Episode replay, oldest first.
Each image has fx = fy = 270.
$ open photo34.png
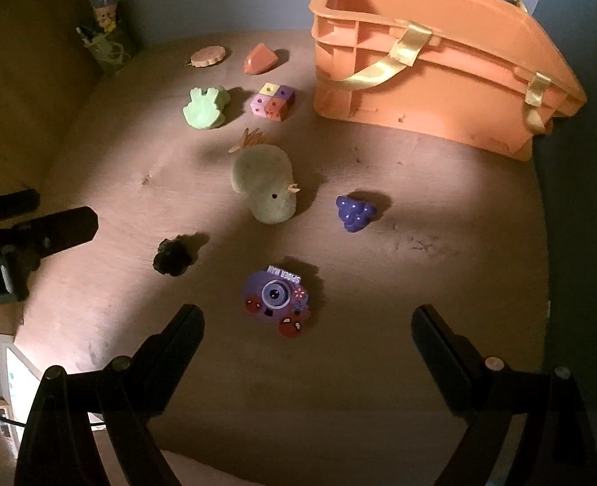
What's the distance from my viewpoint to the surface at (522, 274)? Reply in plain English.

Around 23.4 cm.

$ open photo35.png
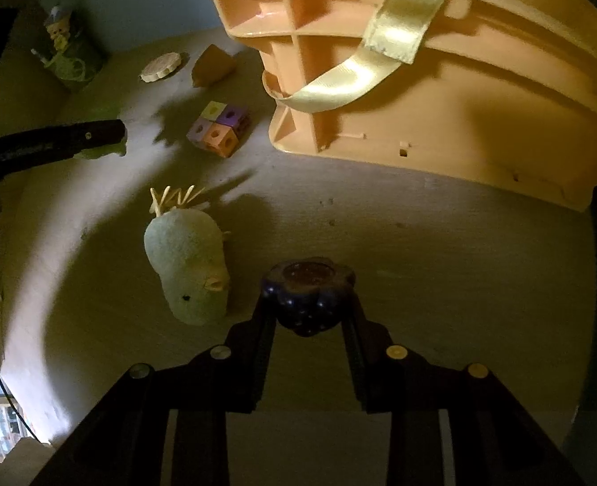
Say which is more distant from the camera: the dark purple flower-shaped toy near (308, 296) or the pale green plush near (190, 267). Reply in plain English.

The pale green plush is the more distant one.

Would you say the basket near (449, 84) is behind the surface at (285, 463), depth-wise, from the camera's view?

No.

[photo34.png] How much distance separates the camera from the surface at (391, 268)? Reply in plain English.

It's about 25.3 cm away.

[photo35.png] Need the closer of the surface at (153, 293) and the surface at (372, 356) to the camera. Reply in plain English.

Going with the surface at (372, 356).

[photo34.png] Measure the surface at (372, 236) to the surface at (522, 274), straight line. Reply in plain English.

My estimate is 19.2 cm.

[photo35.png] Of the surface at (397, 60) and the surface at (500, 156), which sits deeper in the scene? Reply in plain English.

the surface at (500, 156)

